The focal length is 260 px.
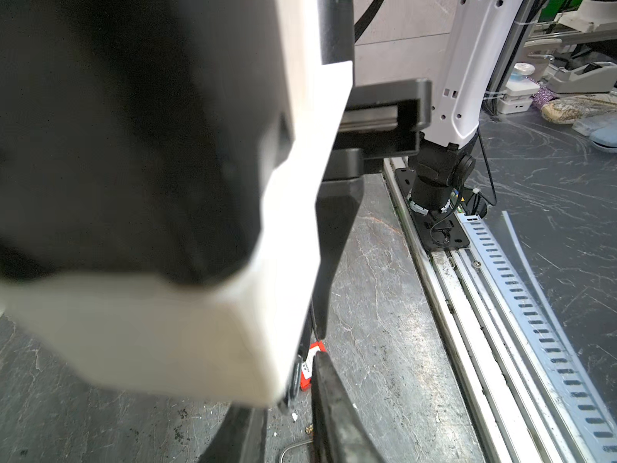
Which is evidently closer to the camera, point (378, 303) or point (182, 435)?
point (182, 435)

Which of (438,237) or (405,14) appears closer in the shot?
(438,237)

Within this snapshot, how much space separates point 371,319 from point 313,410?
319 mm

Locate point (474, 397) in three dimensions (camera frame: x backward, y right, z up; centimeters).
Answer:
(-32.6, 19.0, -17.9)

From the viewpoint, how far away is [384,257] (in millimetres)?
446

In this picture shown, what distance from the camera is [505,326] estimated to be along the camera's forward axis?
1.212ft

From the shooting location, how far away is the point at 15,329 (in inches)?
15.55

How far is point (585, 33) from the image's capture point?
2.887ft

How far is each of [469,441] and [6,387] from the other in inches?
23.56

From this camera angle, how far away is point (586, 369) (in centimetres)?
33.6

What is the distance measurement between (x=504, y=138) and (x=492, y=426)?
554 millimetres

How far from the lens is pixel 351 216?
96 mm

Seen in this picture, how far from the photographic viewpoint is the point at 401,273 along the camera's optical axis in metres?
0.43

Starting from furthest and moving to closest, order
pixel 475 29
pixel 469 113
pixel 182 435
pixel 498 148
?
pixel 498 148
pixel 469 113
pixel 182 435
pixel 475 29

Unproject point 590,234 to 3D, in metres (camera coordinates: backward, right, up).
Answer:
(-0.448, 0.443, -0.003)

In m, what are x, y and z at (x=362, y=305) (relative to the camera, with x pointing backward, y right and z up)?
(-0.397, 0.078, -0.101)

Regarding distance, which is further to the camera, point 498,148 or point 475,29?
point 498,148

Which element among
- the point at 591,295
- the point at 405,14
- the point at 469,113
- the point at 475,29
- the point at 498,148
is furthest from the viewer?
the point at 498,148

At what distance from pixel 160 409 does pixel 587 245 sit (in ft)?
2.14

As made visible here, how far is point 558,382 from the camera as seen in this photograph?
12.95 inches

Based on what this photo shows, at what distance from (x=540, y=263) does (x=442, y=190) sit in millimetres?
169

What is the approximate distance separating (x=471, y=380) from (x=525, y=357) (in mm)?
74

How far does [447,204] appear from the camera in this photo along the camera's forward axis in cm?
48.7
